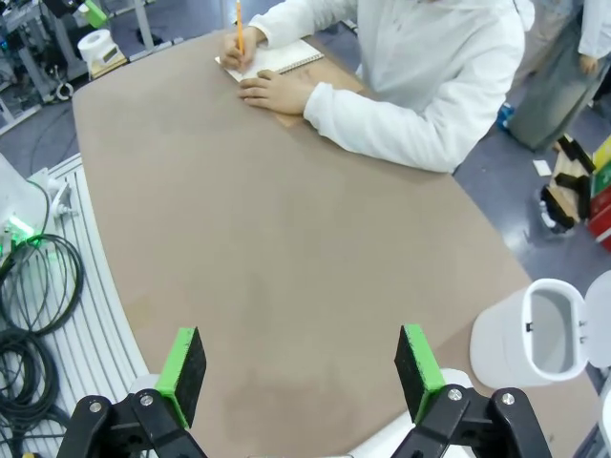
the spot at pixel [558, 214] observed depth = 1535 mm.
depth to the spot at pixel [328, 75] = 697 mm.
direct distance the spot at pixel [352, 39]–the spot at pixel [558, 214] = 1733 mm.
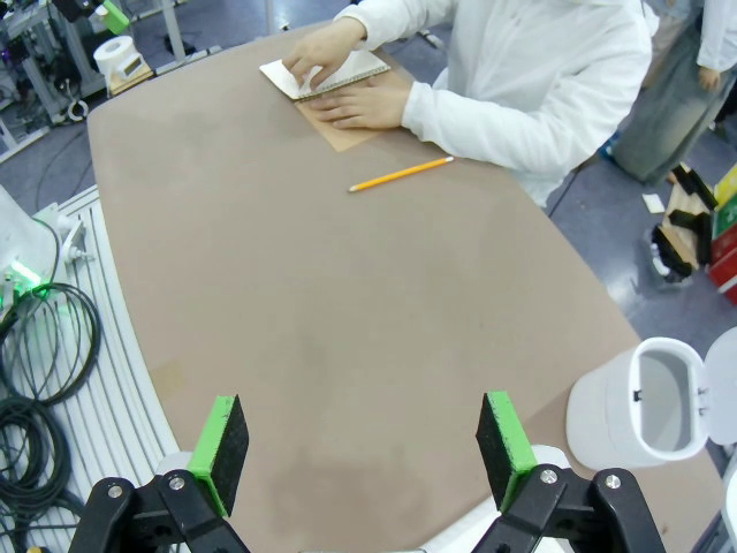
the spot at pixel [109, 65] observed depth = 1437 mm.
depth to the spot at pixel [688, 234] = 1734 mm.
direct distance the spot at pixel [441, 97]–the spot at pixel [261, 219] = 325 mm.
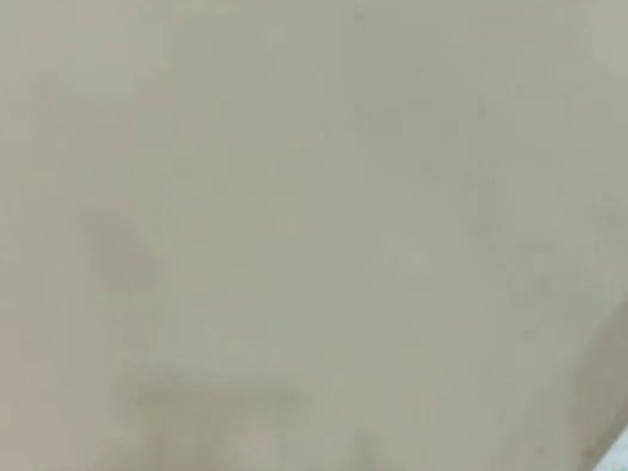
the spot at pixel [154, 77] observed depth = 457 mm.
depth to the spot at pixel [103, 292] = 429 mm.
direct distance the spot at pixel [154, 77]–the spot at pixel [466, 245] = 189 mm.
